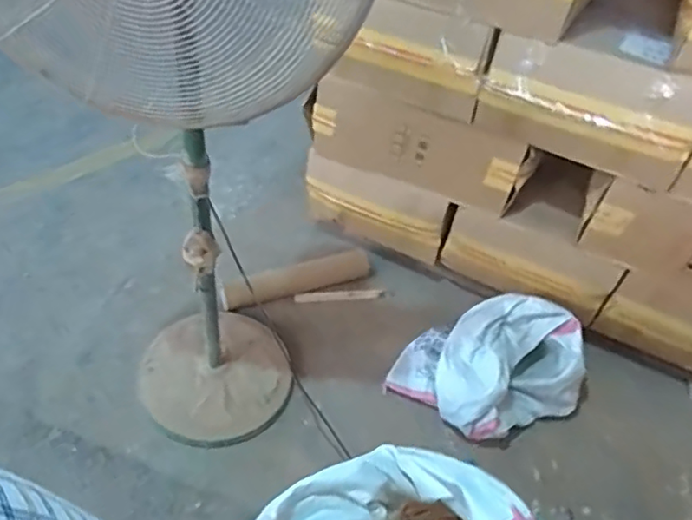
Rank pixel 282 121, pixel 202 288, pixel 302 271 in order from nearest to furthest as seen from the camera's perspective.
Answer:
1. pixel 202 288
2. pixel 302 271
3. pixel 282 121

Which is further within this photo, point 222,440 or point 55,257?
point 55,257

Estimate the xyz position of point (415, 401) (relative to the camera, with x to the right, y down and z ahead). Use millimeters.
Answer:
(181, 380, 1550)

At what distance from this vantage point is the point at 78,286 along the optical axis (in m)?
1.721

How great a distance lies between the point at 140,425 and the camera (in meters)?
1.390

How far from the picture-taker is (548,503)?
54.90 inches

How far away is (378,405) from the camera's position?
155.5 cm

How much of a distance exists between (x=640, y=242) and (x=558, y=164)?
269 millimetres

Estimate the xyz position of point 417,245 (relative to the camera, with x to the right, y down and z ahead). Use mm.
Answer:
(209, -43, 1767)

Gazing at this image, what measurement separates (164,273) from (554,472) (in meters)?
1.236

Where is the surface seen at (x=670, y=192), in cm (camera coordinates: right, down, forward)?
(69.5, -14.4, 132.7)

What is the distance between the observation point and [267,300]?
173.0 centimetres

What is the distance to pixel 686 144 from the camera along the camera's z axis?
4.051 ft

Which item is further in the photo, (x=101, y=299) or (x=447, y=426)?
(x=101, y=299)

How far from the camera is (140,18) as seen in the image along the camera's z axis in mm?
729

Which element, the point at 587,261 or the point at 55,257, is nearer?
the point at 587,261

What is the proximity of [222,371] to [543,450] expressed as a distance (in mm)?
840

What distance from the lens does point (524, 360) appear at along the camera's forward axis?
1.528m

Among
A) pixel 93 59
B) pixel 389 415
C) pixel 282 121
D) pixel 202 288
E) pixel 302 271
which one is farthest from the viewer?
pixel 282 121

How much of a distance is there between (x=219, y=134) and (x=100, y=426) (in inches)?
42.87

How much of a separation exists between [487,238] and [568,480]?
647mm

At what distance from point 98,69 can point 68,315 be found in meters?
1.027

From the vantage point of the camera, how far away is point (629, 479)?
1.478 meters
